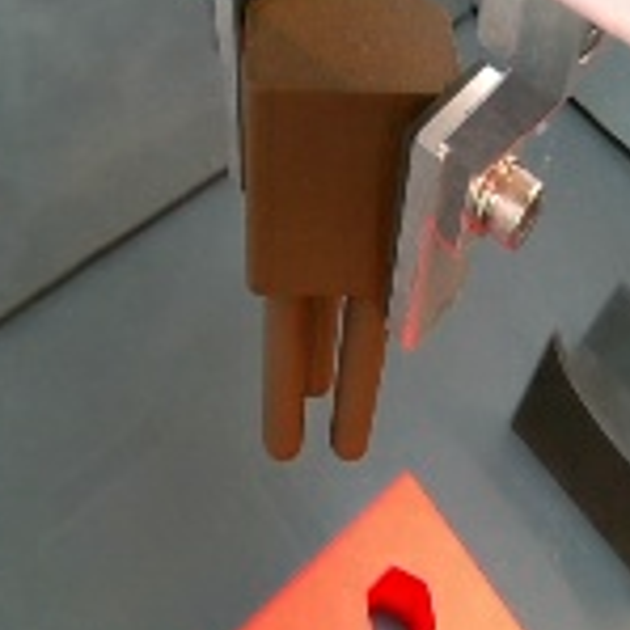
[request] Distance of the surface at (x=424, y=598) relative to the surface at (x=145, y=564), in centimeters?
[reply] 15.7
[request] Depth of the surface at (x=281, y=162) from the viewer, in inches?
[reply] 5.1
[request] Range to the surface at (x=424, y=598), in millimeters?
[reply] 333
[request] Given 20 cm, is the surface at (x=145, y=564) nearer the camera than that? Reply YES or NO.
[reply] NO.
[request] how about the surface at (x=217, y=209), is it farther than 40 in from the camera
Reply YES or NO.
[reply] NO.
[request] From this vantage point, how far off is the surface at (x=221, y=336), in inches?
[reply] 17.6
